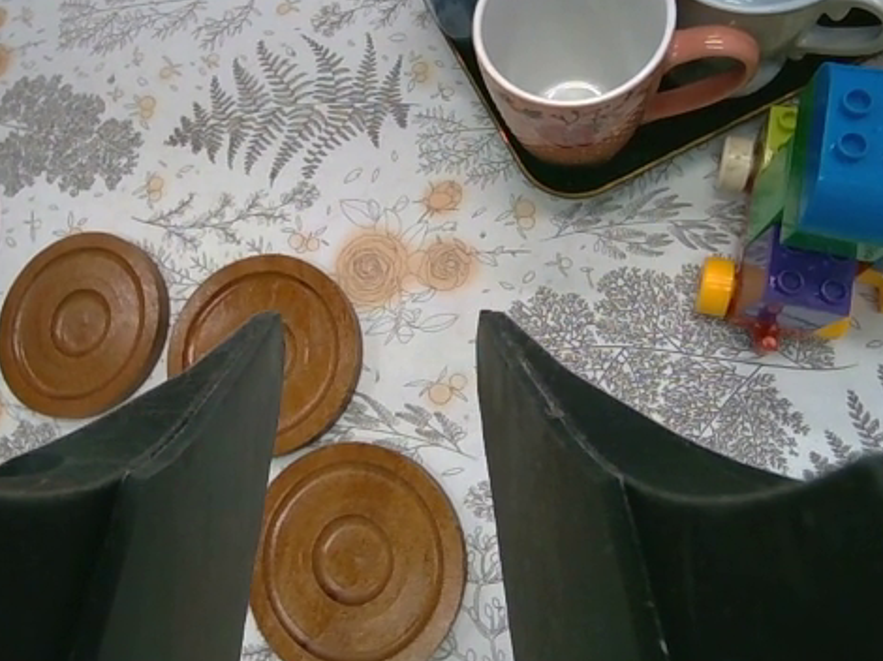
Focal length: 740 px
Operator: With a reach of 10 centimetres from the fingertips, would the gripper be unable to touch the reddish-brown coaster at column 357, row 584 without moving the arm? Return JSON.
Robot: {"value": true}
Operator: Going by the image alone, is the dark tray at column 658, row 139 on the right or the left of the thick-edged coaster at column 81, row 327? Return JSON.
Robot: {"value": "right"}
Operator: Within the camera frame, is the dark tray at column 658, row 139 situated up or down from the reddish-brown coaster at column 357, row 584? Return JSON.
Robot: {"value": "up"}
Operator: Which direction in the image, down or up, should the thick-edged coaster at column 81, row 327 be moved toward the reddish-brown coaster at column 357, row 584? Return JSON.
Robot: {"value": "down"}
